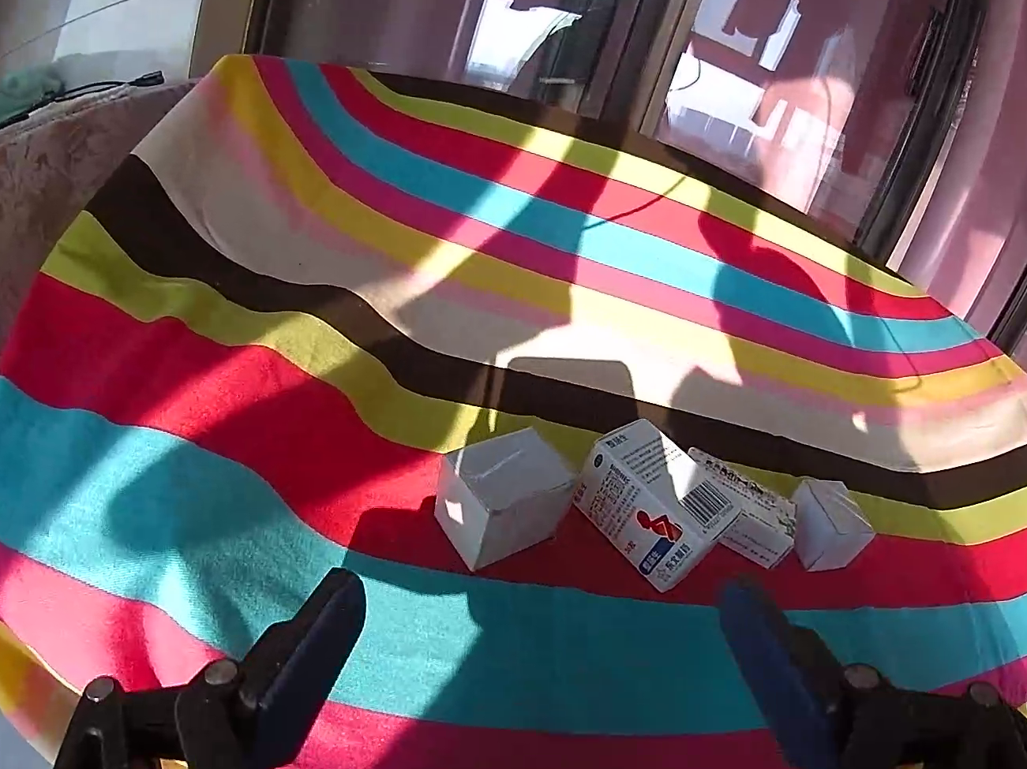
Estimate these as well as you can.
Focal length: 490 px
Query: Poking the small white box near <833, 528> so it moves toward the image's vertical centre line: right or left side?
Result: Right
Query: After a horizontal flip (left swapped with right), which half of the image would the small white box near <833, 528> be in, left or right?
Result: Left
